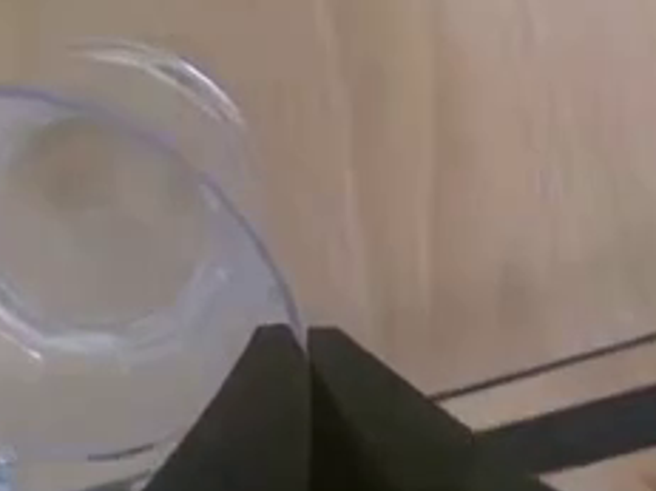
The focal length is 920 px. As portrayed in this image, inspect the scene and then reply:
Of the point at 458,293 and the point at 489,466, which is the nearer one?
the point at 489,466

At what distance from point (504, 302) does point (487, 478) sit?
121 millimetres

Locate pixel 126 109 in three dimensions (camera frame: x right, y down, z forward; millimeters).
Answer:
(-40, -27, 179)

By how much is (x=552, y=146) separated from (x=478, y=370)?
48 mm

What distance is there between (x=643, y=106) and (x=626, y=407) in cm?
5.8

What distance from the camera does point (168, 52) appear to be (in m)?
0.177

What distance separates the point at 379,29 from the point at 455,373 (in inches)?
2.84

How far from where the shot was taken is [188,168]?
17.5 centimetres

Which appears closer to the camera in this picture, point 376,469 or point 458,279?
point 376,469

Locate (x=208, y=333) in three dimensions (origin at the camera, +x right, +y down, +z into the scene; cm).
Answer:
(-2.4, 1.7, 18.1)

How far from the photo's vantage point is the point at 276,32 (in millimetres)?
177

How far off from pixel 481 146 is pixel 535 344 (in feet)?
0.141

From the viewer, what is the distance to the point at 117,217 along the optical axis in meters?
0.175

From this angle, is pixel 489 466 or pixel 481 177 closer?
pixel 489 466

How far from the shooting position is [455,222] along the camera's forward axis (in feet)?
0.618

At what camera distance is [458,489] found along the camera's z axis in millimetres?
72

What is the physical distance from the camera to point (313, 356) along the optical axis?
0.100 metres

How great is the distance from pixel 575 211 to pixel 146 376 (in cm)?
9.0

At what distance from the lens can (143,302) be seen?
17.9cm

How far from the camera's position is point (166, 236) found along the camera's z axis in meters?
0.177

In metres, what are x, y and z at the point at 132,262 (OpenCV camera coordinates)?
(-0.038, 0.003, 0.177)
